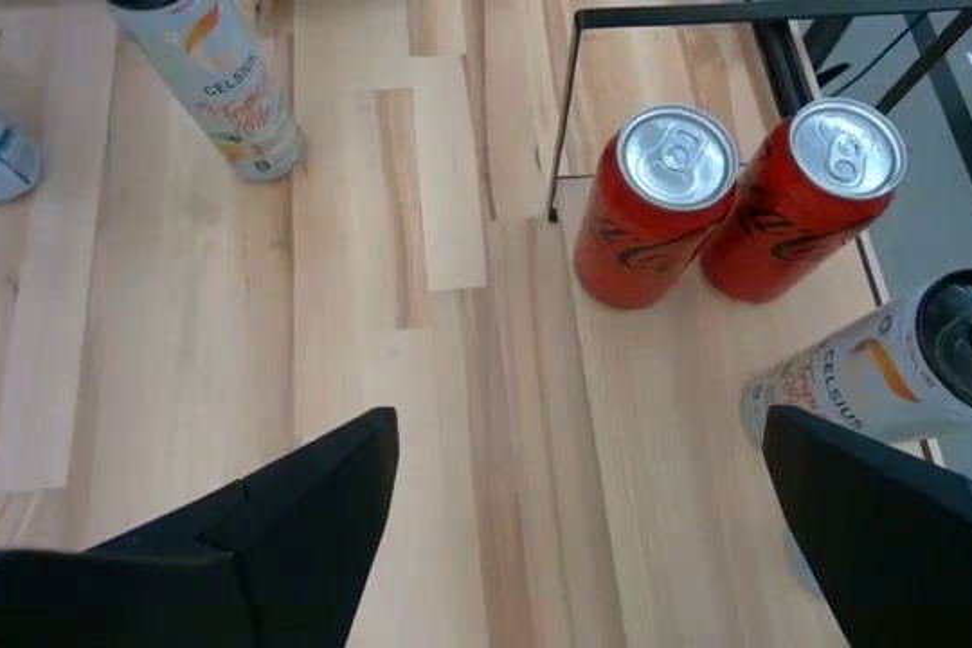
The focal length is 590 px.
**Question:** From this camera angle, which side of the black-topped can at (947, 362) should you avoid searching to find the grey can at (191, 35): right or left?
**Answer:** Right

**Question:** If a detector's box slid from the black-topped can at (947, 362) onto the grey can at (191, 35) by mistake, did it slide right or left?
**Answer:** Left

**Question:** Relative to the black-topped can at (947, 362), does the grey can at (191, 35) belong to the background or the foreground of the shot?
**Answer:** The background

